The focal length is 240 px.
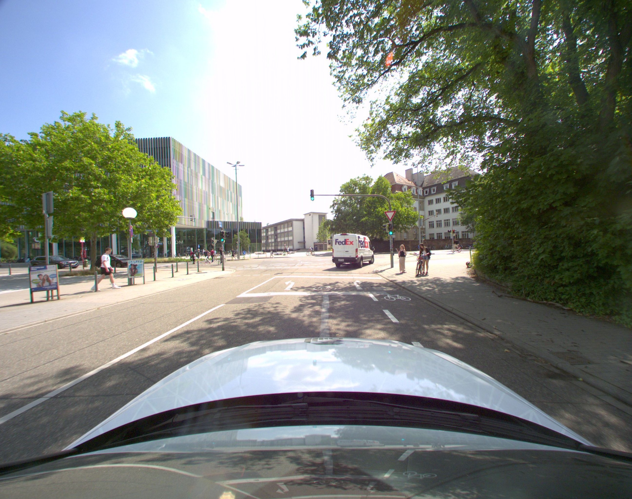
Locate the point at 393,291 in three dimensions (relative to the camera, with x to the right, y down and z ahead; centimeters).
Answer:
(256, 149, 827)

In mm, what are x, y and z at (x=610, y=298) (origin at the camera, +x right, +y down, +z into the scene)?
(5482, 934, 4467)

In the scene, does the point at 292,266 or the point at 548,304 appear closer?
the point at 548,304

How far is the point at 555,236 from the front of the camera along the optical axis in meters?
5.31

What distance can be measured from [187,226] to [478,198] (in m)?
68.1

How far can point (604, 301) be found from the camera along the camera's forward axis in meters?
4.45

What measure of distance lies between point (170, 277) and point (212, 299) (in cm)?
986

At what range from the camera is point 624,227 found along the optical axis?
3886 millimetres

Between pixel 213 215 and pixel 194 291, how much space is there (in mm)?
71465

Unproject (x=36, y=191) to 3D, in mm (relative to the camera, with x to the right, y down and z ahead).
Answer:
(-18313, -3614, 15231)

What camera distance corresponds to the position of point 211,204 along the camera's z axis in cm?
7297

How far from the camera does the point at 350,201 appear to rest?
49.6 meters

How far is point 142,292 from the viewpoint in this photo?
9946mm

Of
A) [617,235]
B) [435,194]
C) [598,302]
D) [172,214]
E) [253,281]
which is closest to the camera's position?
[617,235]

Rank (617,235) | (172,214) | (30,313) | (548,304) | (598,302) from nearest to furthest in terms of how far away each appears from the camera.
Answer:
(617,235) < (598,302) < (548,304) < (30,313) < (172,214)

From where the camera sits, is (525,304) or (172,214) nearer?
(525,304)

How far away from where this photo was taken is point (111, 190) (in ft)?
52.9

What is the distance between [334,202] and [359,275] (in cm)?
4115

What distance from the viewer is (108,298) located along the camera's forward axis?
8.73 meters

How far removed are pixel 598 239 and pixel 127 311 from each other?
10.7 m

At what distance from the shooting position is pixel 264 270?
17.8m

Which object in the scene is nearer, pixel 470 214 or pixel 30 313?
pixel 30 313

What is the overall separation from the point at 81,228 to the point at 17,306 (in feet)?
35.9
